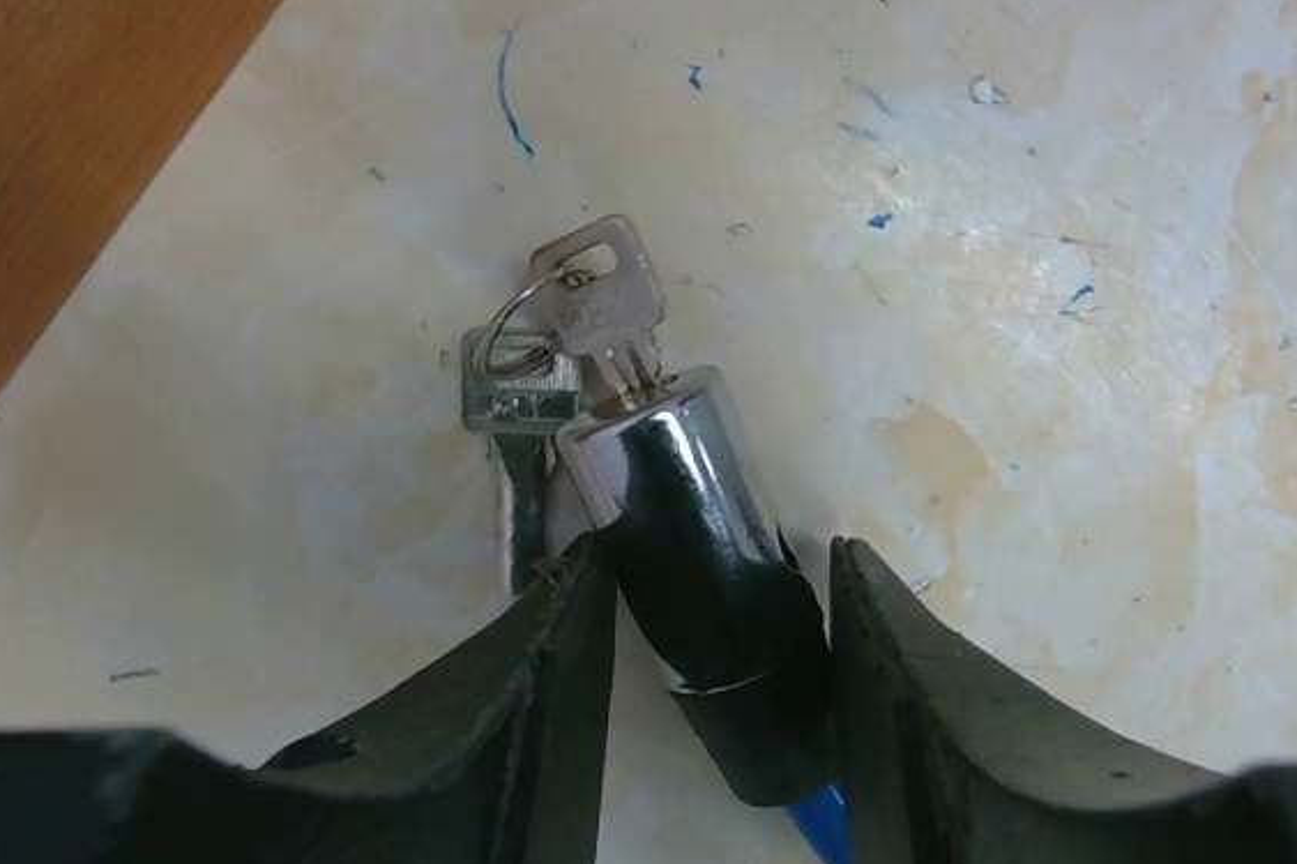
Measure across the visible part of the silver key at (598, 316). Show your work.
True size ~ 1.6 cm
Opposite edges: (556, 334), (660, 290)
Size in pixels = sqrt((660 - 556)**2 + (334 - 290)**2) = 113 px
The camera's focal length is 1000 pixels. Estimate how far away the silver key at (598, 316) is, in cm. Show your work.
Depth = focal length * true size / size in pixels = 1000 * 1.6 / 113 = 14.2 cm
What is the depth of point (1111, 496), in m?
0.159
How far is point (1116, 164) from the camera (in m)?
0.154
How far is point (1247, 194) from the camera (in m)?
0.157
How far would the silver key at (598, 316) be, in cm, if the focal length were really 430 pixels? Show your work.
Depth = focal length * true size / size in pixels = 430 * 1.6 / 113 = 6.1 cm
